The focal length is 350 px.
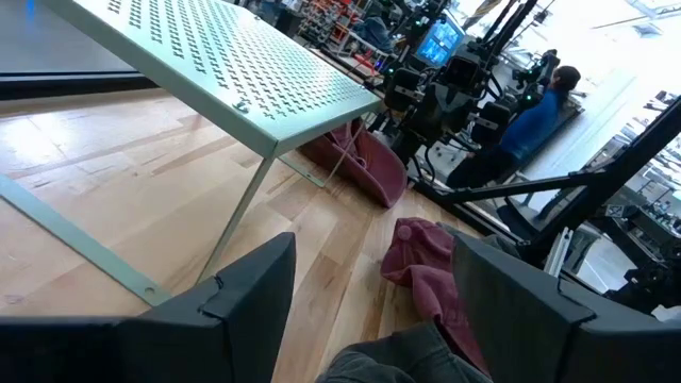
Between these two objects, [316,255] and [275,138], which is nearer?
[275,138]

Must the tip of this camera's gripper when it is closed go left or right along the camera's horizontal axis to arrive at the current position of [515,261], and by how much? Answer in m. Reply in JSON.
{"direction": "right", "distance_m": 0.032}

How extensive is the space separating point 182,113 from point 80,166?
178mm

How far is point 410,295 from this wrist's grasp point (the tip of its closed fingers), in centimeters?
30.8

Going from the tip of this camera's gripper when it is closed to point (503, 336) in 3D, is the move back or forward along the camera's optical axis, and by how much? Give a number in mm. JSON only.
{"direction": "back", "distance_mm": 32}

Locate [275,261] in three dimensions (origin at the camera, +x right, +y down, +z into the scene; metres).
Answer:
(-0.016, 0.016, 0.084)

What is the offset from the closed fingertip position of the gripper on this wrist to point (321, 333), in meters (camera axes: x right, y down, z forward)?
(-0.027, 0.097, 0.177)

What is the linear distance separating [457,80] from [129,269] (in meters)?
0.502

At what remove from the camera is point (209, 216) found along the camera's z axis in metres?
0.326

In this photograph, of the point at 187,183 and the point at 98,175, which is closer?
the point at 98,175

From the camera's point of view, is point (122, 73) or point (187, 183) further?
point (122, 73)

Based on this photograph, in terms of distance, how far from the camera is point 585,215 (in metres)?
0.718

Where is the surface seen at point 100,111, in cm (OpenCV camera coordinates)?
(-25.9, -8.9, 36.6)

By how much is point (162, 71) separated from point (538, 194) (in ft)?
2.799

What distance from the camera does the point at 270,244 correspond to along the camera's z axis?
96 millimetres

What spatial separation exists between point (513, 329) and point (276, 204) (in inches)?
13.49

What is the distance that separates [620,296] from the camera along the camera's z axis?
75.4cm

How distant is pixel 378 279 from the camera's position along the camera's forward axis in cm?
38.6

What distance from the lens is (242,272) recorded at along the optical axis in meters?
0.076

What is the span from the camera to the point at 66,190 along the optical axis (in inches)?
10.46

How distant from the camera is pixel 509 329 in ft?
0.247

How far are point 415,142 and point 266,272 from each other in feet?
2.172

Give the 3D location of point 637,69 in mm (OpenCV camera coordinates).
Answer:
(3037, -1283, 3507)

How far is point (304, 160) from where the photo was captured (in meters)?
0.530

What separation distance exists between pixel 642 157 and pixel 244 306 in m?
0.817

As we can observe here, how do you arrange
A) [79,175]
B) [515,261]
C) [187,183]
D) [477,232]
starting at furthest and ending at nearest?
[477,232] > [187,183] > [79,175] > [515,261]

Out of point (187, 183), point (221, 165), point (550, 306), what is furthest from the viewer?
point (221, 165)
